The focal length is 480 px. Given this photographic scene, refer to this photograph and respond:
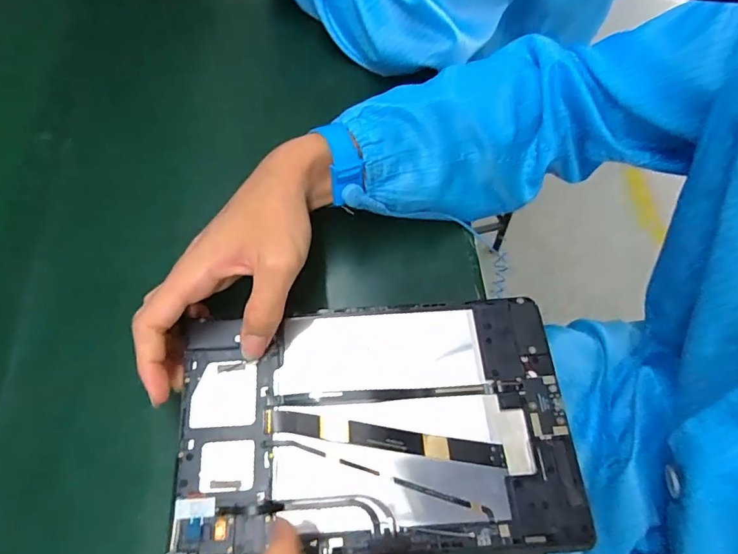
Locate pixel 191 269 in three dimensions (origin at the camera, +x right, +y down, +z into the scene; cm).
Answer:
(-11.1, -0.5, 29.1)

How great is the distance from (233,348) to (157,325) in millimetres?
53

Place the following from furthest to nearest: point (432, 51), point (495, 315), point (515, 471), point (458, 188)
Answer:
point (432, 51) > point (458, 188) > point (495, 315) > point (515, 471)

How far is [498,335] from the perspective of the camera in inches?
12.67

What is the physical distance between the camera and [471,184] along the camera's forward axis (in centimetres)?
37.8

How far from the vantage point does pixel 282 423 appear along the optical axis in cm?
29.7

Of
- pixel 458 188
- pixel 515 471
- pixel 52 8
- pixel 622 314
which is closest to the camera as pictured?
pixel 515 471

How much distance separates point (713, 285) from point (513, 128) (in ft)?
0.555

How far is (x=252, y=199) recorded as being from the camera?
11.69 inches

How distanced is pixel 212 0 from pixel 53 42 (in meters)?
0.206

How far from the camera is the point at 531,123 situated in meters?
0.381

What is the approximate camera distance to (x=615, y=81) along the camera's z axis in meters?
0.343

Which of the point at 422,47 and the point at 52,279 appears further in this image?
the point at 422,47

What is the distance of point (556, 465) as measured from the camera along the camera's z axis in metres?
0.289

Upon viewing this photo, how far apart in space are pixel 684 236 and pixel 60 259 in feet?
1.505

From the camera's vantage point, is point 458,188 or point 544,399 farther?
point 458,188

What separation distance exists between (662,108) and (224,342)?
13.03 inches

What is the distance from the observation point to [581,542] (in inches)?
10.75

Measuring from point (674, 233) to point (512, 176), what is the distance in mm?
119

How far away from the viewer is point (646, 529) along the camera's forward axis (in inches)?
14.25

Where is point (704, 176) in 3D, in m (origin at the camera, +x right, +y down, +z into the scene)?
(0.205, -0.061, 0.305)

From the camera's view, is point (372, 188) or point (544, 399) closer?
point (544, 399)

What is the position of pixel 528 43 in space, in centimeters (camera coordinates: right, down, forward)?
(12.8, -19.0, 39.7)
